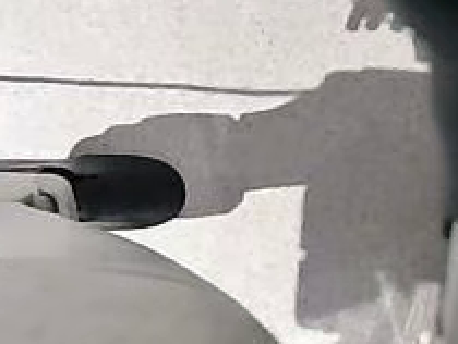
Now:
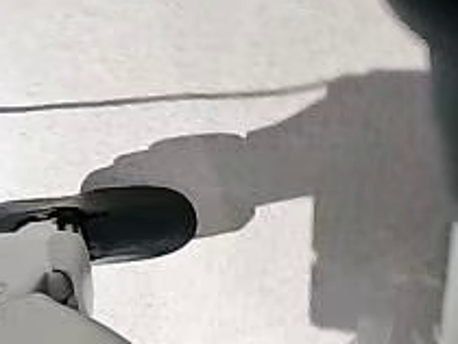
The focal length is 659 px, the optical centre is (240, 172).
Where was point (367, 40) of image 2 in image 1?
[364, 39]
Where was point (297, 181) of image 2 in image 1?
[289, 169]
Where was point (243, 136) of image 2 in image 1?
[237, 118]
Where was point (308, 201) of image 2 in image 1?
[299, 190]
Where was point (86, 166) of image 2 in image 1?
[76, 135]
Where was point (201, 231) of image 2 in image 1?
[190, 208]
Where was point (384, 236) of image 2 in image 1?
[373, 230]
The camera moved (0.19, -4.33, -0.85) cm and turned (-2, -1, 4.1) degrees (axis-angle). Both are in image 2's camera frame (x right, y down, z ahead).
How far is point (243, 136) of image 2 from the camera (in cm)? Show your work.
Same point in image 1: (237, 118)
Lens distortion: small
Corrected for the turn = (237, 118) rotated by (2, 1, -4.1) degrees = (244, 95)
Shift in y = 95 - 136 = -41 px
Pixels from centre = 95 - 172 = -77 px
Depth = (focal length * move down - pixels from centre * move ahead) / shift = (659 * (-4.33) - (-77) * (-0.85)) / (-41) = (-2853.47 - 65.45) / (-41) = -2918.92 / (-41) = 71.2 cm
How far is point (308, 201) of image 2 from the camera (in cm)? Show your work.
Same point in image 1: (299, 190)
Lens distortion: small
Corrected for the turn = (299, 190) rotated by (2, 1, -4.1) degrees = (311, 162)
Shift in y = 162 - 201 = -39 px
Pixels from centre = 162 - 172 = -10 px
Depth = (focal length * move down - pixels from centre * move ahead) / shift = (659 * (-4.33) - (-10) * (-0.85)) / (-39) = (-2853.47 - 8.5) / (-39) = -2861.97 / (-39) = 73.4 cm
